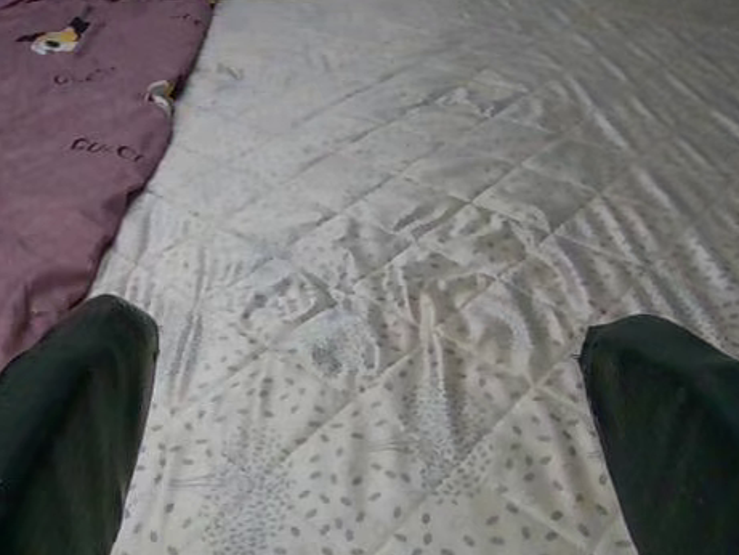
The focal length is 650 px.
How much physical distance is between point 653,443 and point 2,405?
3.06 inches

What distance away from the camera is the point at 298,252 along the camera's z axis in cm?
66.5

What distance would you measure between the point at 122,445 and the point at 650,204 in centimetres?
71.3

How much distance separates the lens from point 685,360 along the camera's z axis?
0.083 meters

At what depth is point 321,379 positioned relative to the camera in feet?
1.742

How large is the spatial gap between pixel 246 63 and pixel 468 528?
0.854 meters

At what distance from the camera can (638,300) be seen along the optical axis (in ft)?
1.952

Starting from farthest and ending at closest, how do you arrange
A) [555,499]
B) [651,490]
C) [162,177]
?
[162,177] → [555,499] → [651,490]

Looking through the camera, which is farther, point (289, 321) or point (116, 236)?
point (116, 236)

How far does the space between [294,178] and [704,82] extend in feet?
1.926

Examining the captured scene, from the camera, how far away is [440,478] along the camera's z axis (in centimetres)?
45.7

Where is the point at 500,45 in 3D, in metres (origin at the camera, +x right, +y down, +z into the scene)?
(0.206, -0.366, 1.068)

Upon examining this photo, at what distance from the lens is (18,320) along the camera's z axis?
0.545 meters

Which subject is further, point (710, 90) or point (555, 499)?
point (710, 90)

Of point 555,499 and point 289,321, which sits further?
point 289,321

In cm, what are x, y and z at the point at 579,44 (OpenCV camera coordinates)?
(32.5, -36.3, 106.2)

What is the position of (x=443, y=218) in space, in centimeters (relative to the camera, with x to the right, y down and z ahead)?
(7.6, -6.1, 70.1)

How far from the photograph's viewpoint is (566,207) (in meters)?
0.710

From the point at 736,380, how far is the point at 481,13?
1224 mm

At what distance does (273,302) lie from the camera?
607mm

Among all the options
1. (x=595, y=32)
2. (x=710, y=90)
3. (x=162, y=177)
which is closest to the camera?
(x=162, y=177)

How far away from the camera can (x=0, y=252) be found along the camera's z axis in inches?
24.75

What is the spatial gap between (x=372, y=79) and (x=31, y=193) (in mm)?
513
